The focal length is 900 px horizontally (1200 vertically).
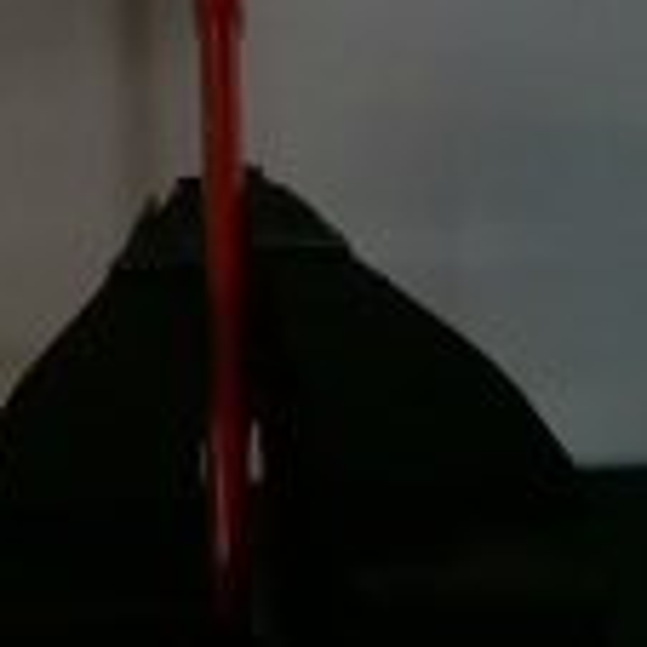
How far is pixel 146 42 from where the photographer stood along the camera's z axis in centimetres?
18.5

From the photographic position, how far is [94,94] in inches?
7.34

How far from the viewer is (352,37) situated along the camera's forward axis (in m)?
0.186

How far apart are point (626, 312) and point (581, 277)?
1.0 centimetres

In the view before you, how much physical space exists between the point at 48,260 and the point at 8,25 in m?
0.040

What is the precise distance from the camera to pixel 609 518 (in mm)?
198

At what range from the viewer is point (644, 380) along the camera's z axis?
19.4 centimetres

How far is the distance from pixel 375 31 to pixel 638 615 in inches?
4.04

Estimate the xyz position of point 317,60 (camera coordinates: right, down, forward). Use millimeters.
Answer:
(-1, -41, 187)

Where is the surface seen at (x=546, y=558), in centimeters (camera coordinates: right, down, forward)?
(1.7, 1.4, 7.8)

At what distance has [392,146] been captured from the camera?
189 mm

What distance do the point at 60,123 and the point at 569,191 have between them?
0.106 m

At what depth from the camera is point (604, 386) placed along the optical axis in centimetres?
19.5

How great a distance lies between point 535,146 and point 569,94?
1.0 cm

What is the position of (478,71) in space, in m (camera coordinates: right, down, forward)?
(0.031, -0.039, 0.187)

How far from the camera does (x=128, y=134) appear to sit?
0.187m

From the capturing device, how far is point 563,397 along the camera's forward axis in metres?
0.195
